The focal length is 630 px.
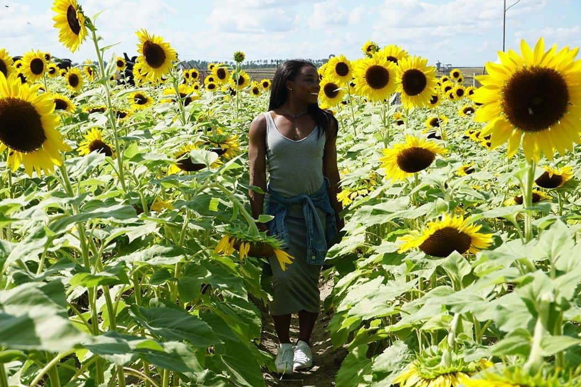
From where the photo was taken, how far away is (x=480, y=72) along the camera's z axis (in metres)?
25.8

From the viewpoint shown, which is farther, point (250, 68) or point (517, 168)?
point (250, 68)

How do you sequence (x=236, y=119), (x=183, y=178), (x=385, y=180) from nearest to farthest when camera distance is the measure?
(x=183, y=178)
(x=385, y=180)
(x=236, y=119)

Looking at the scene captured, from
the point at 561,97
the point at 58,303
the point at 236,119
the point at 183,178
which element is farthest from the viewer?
the point at 236,119

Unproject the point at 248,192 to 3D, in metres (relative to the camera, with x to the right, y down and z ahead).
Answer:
(-0.25, 0.00, 3.84)

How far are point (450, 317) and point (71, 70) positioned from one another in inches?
293

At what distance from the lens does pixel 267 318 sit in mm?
4605

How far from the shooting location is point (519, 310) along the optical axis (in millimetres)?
1022

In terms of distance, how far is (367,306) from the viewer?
87.3 inches

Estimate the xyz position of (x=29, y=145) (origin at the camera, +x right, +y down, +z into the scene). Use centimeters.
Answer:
(-79, -14, 190)

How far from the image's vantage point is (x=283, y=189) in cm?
386

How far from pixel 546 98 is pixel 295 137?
93.1 inches

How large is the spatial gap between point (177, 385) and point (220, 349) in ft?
0.68

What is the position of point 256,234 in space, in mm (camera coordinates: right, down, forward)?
(-116, 140, 2152)

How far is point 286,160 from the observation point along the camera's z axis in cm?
382

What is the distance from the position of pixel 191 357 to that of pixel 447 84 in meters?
8.99

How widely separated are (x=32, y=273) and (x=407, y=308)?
108 cm

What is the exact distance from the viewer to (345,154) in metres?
5.02

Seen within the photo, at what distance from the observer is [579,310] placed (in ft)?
4.09

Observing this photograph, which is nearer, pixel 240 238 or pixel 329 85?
pixel 240 238

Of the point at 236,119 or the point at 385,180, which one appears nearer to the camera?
the point at 385,180

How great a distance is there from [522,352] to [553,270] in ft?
0.74

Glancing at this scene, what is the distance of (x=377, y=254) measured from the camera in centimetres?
272
